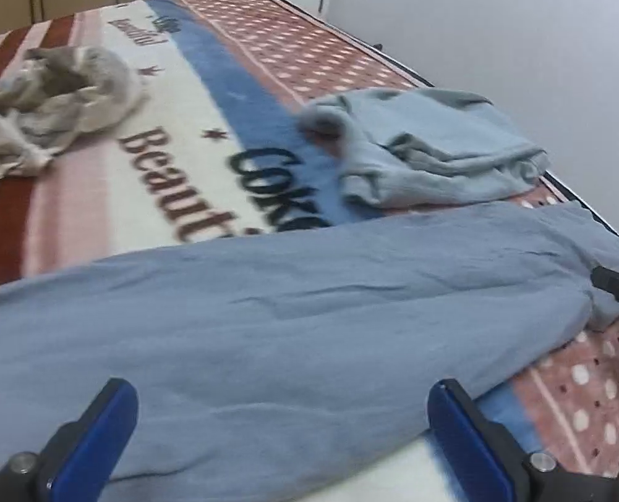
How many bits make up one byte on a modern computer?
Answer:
Eight bits
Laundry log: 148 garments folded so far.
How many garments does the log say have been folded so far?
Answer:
The log says 148 garments have been folded so far.
How far off is the light blue garment at pixel (428,157) from whoever took this picture? Reply in plain English.
Answer:
Approximately 33.0 cm.
Range to point (494,183)? Reply in plain English.
Answer:
I'd say 36.9 cm.
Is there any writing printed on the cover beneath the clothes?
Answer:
Yes, there are words printed on it in large letters.
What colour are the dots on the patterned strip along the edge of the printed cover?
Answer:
The dots are white.
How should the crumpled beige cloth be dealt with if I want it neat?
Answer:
Pick it up gently, shake it out, and smooth it flat before folding it.
